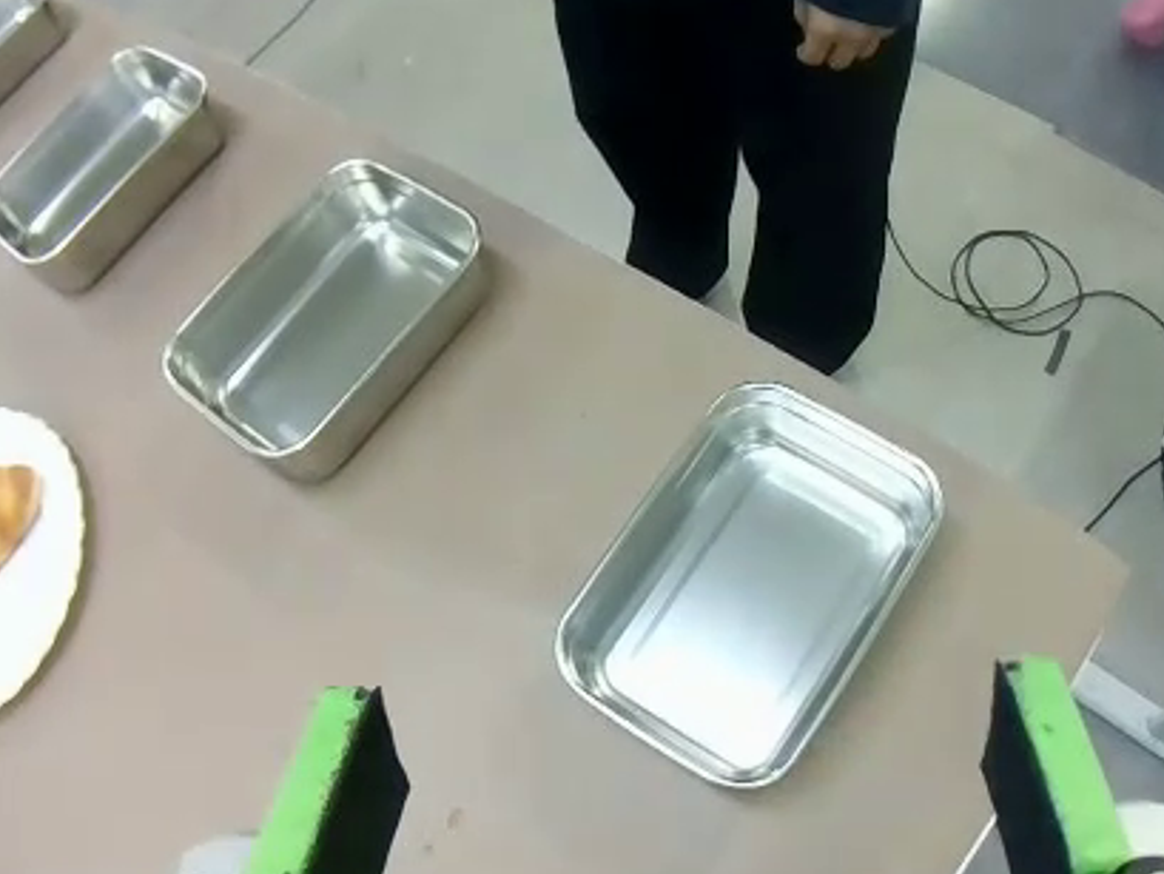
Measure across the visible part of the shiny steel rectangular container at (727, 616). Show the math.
Actual span ≈ 18.8 cm
Edge pixels: (647, 737), (855, 425)
Apparent span = sqrt((855 - 647)^2 + (737 - 425)^2) = 375 px
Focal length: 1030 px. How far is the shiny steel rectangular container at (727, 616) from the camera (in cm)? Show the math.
Depth = focal length * actual span / apparent span = 1030 * 18.8 / 375 = 51.6 cm
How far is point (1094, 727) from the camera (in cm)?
134.7
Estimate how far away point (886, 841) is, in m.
0.48
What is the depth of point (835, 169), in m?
1.07
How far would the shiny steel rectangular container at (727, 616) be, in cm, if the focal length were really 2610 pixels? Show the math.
Depth = focal length * actual span / apparent span = 2610 * 18.8 / 375 = 130.8 cm
